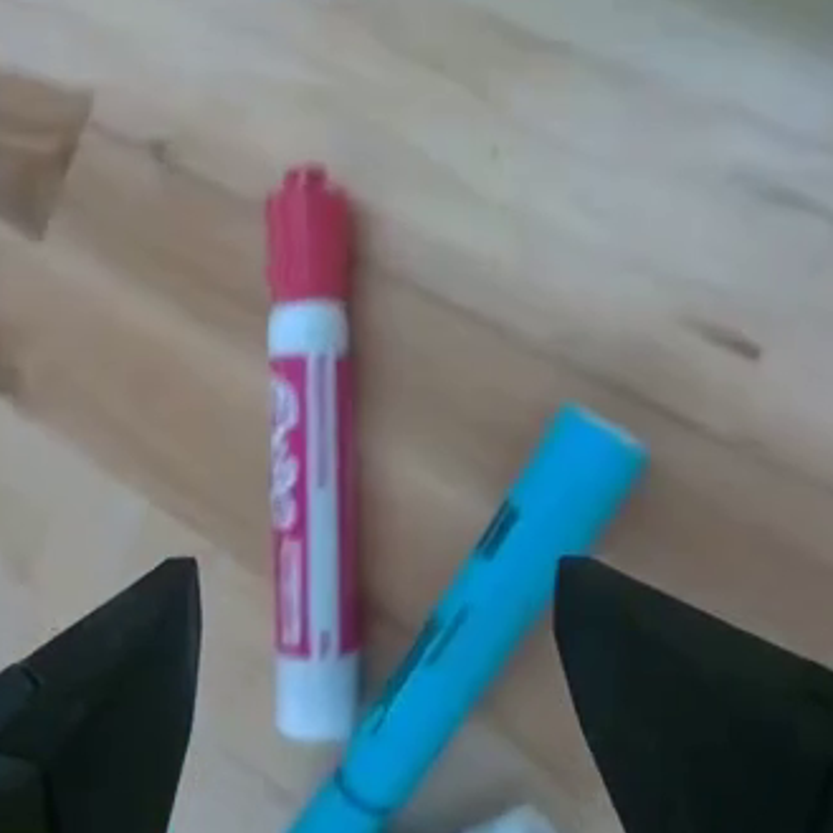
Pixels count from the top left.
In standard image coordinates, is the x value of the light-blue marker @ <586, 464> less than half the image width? no
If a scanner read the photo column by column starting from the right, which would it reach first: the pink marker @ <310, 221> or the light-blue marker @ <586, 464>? the light-blue marker
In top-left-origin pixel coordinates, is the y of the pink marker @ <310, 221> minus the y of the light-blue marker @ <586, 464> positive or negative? negative
